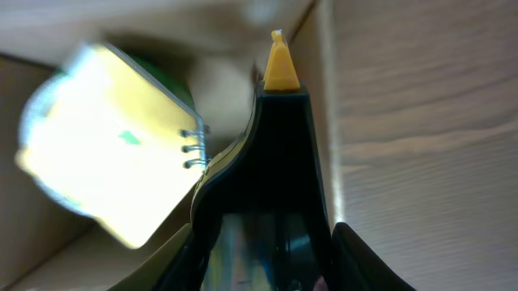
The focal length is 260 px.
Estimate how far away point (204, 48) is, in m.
0.207
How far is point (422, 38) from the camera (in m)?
0.223
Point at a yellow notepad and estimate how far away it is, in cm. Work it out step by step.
Pixel: (105, 154)
Edge pixels: (57, 99), (185, 194)
Span in the image = √((185 - 57)² + (194 - 99)²) = 159 px
Physical span ≈ 7.9 cm
Distance = focal length · physical span / span in the image = 260 · 7.9 / 159 = 12.9 cm
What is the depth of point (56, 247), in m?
0.178
